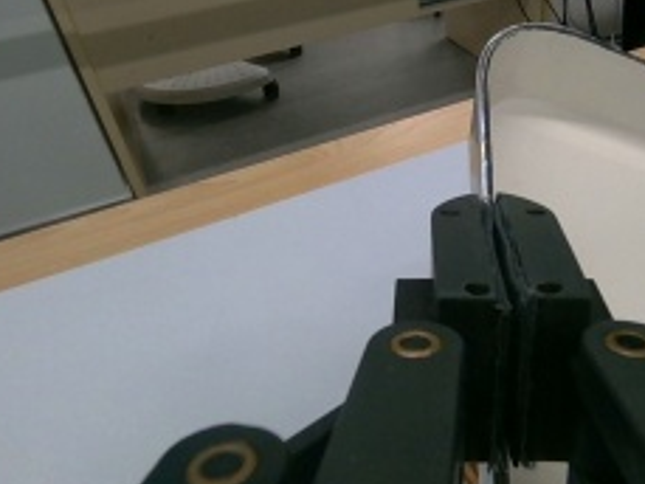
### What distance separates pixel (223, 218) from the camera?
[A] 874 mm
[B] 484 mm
B

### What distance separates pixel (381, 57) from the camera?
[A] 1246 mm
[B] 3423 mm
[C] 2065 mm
C

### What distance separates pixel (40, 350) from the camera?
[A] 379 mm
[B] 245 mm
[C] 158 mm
A

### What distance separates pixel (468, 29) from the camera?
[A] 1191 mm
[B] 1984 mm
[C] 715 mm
B

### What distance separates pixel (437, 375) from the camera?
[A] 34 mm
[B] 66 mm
B

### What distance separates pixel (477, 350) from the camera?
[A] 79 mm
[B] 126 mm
A

